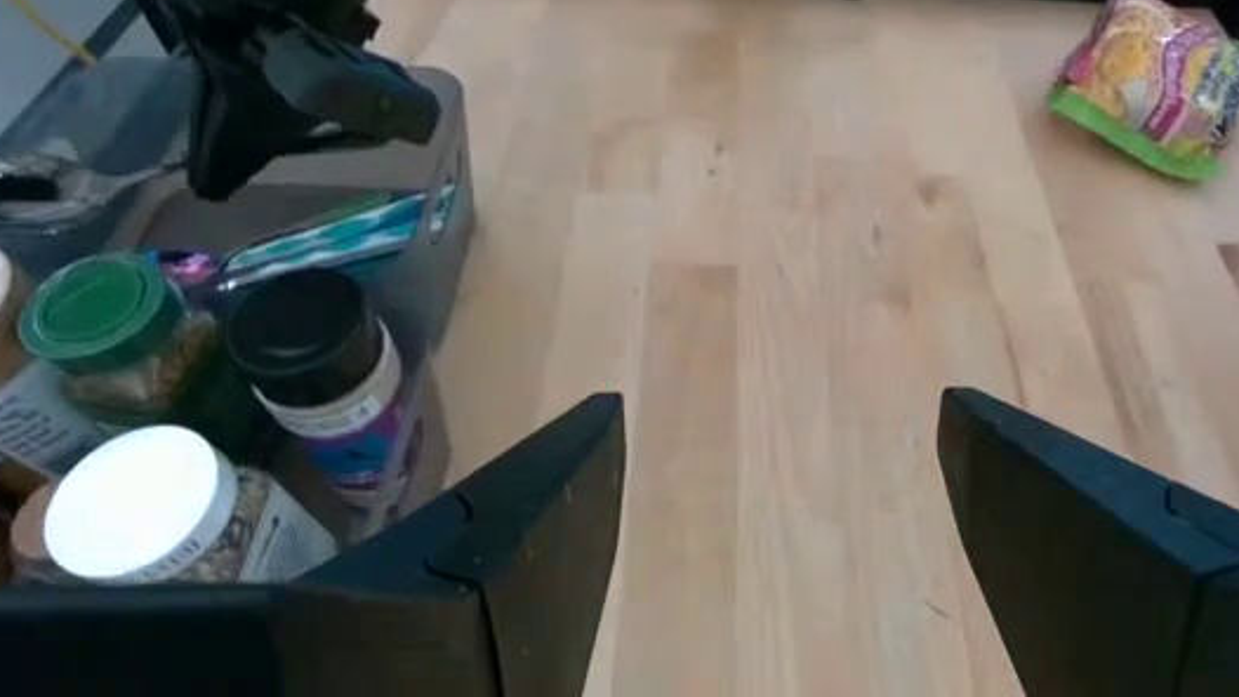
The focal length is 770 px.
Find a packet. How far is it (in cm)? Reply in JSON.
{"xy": [1157, 74], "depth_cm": 47.3}
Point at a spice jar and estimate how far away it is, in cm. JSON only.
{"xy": [163, 516], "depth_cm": 21.2}
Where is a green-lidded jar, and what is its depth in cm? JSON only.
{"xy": [111, 323], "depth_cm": 25.1}
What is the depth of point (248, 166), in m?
0.339
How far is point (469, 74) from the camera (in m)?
0.511
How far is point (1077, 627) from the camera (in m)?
0.073
